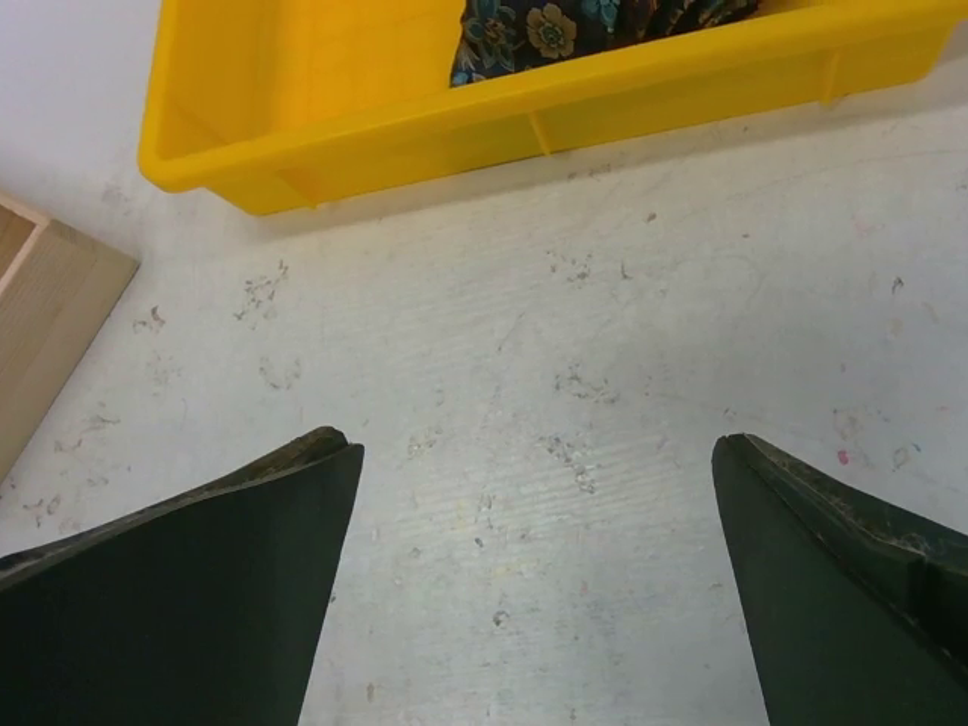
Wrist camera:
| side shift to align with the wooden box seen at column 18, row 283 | 25.5 centimetres to the left |
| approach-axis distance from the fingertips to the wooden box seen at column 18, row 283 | 15.2 centimetres |
